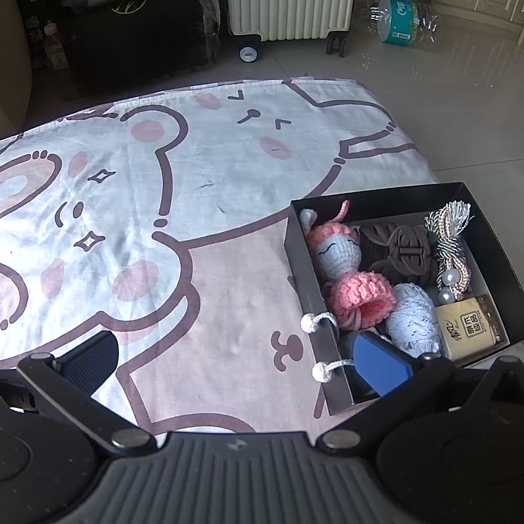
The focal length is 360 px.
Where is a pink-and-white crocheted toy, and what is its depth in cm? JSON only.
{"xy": [360, 298], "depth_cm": 25.5}
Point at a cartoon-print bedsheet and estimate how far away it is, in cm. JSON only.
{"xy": [137, 218], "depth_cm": 38.1}
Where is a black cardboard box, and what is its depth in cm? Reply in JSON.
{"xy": [493, 276], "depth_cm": 28.5}
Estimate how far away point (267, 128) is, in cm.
46.0
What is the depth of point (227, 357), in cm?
29.8
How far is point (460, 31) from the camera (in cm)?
111.6
